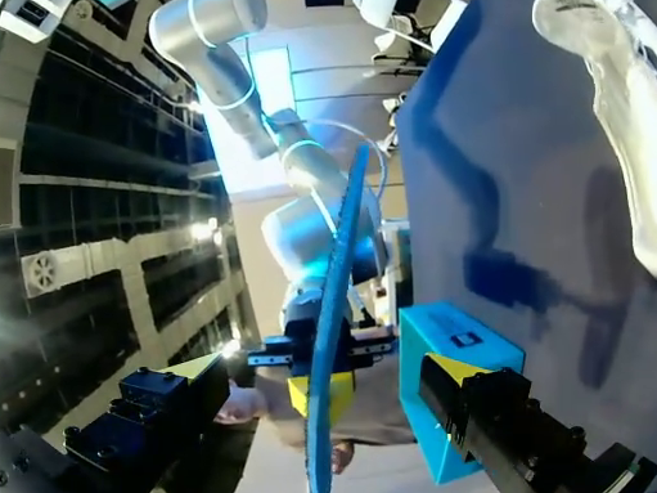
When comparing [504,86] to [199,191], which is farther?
[199,191]

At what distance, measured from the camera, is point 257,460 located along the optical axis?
1648 millimetres

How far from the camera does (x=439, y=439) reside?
495 millimetres

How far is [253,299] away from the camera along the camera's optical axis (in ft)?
8.482

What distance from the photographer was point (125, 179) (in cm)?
331.0

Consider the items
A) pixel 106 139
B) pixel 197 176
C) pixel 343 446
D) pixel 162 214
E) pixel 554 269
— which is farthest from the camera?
pixel 197 176

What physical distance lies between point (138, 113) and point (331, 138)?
384.9 cm

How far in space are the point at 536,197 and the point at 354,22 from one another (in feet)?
8.247

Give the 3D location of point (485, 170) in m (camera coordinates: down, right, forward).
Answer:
(-0.148, 0.301, 0.447)

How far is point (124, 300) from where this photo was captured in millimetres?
3177

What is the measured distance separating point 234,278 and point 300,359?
6126mm

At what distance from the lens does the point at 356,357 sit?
0.230 meters

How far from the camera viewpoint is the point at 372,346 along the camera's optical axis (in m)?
0.231

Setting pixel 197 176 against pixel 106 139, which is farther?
pixel 197 176

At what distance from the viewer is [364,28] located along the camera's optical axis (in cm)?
187.0

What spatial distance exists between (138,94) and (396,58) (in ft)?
14.334

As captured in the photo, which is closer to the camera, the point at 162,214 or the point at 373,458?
the point at 373,458

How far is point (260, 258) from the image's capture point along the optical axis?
2.465 meters

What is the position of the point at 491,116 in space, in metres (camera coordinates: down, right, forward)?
(-0.235, 0.292, 0.383)

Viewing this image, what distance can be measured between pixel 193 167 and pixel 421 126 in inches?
216.76

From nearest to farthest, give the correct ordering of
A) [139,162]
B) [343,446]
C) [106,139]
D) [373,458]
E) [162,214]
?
[343,446], [373,458], [106,139], [139,162], [162,214]

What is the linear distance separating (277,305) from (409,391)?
6.627ft

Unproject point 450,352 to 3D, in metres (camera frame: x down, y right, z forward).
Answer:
(0.182, 0.214, 0.416)
